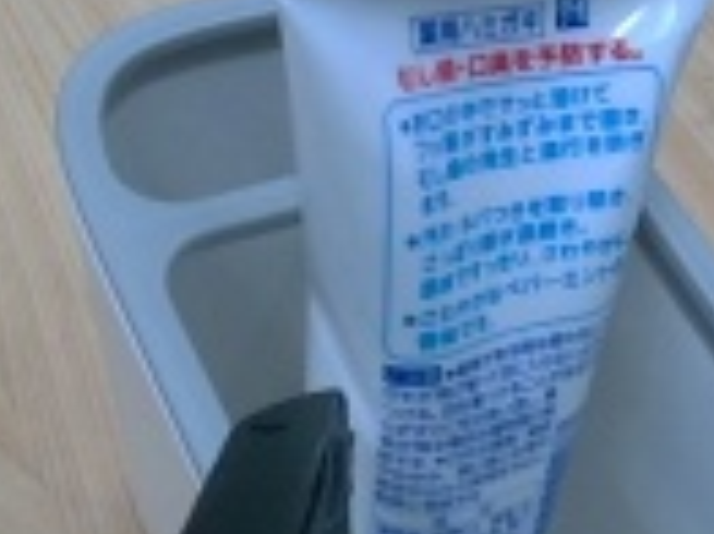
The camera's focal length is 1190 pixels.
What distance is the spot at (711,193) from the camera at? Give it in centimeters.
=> Approximately 32.3 cm.
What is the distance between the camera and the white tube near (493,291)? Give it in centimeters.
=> Approximately 14.6 cm.
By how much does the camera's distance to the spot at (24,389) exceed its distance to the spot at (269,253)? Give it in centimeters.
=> Approximately 10.6 cm.
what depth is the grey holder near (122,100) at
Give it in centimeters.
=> Approximately 16.9 cm.
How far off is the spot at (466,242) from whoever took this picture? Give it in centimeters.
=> Approximately 14.2 cm.
